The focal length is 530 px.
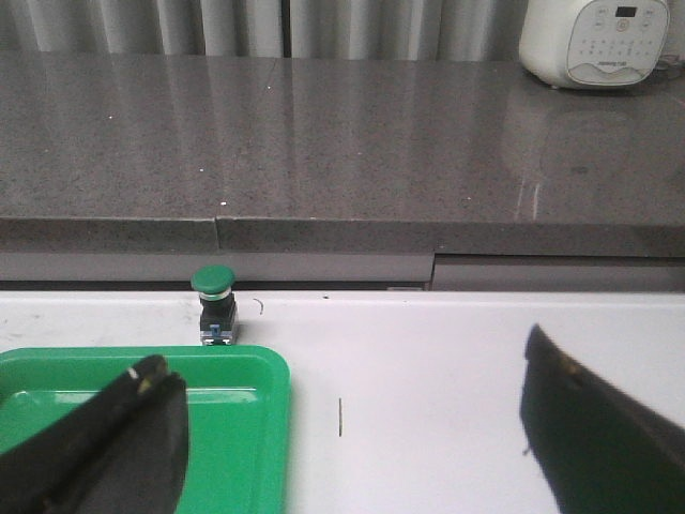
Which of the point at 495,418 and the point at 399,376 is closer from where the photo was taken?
the point at 495,418

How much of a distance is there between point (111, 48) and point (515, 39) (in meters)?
0.802

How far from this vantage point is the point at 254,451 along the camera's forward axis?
0.408 meters

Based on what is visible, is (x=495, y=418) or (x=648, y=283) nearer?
(x=495, y=418)

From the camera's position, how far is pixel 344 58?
41.48 inches

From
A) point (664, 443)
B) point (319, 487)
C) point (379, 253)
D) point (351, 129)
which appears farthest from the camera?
point (351, 129)

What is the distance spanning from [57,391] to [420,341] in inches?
12.87

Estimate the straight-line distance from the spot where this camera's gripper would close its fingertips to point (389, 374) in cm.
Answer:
37.5

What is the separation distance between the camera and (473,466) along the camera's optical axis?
0.405 m

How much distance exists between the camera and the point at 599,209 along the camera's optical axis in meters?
0.558

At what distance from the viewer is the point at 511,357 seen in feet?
1.643

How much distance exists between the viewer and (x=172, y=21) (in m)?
1.038

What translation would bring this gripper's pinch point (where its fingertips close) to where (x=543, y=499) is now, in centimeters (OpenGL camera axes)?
(14.4, -15.2, -26.7)

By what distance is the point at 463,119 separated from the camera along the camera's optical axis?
2.557ft

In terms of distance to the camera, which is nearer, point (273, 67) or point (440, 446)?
point (440, 446)

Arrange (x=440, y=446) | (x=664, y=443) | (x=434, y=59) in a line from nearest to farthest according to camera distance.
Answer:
(x=664, y=443) → (x=440, y=446) → (x=434, y=59)

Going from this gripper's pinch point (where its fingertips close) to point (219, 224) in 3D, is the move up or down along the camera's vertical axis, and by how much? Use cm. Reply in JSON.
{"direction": "up", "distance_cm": 5.2}

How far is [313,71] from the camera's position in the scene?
0.968m

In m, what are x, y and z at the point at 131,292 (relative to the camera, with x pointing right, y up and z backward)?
(-0.224, -0.052, -0.569)

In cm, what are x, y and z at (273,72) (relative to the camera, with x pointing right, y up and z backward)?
(-11.9, 31.1, -95.4)

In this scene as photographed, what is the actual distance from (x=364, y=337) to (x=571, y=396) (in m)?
0.430

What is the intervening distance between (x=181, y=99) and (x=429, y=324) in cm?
53.5

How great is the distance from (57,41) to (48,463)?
3.902 feet

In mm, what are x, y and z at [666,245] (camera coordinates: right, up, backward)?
(337, -1, -548)

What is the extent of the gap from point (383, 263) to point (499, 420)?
0.199m

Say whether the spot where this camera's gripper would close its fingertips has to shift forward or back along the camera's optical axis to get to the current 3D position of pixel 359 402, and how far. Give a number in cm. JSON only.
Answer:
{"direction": "forward", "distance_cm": 33.6}

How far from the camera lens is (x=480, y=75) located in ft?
3.197
